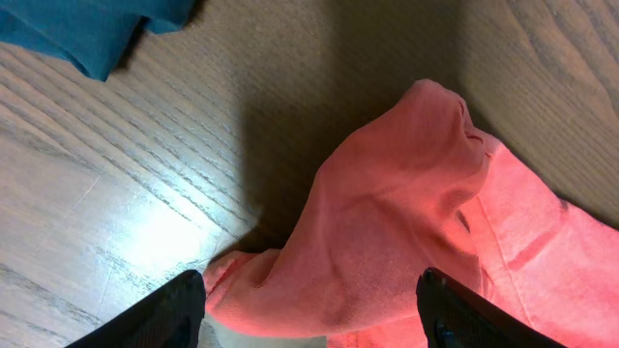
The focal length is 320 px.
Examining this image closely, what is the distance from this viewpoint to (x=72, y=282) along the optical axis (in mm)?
158

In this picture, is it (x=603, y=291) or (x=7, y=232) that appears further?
(x=603, y=291)

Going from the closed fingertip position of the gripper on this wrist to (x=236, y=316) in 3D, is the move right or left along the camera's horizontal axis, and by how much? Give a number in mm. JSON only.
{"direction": "left", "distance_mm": 35}

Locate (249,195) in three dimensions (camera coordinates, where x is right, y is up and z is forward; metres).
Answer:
(-0.033, -0.011, 0.165)

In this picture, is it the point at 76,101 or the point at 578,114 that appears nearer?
the point at 76,101

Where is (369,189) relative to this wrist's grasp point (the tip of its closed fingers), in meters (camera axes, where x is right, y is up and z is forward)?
(0.028, 0.026, 0.052)

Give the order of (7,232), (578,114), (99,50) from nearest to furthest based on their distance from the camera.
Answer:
(99,50) < (7,232) < (578,114)

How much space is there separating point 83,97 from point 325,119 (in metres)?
0.115

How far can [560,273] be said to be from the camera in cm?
18.9

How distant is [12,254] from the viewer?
0.496ft

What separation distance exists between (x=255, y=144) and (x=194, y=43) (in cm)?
5.6

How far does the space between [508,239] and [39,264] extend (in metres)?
0.248

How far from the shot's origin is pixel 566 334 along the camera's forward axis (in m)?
0.204

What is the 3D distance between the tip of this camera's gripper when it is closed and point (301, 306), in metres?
0.055

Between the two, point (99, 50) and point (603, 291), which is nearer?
point (99, 50)

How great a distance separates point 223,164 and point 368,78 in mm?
87

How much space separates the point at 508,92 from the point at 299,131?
12.2cm

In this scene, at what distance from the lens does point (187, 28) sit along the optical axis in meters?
0.147

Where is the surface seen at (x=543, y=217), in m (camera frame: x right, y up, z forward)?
(0.132, -0.025, 0.178)

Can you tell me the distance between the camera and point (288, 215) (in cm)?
17.0

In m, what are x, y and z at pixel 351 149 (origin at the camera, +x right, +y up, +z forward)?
(0.018, 0.012, 0.144)

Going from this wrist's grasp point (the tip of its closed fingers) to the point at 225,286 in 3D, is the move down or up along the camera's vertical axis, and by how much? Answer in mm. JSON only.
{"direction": "down", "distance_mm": 22}

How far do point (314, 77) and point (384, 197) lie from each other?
6.9cm

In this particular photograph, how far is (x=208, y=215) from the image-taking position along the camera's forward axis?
0.535ft

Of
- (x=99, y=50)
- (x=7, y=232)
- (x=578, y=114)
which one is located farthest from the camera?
(x=578, y=114)

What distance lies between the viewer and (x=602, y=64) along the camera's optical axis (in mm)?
185

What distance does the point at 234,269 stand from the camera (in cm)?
15.9
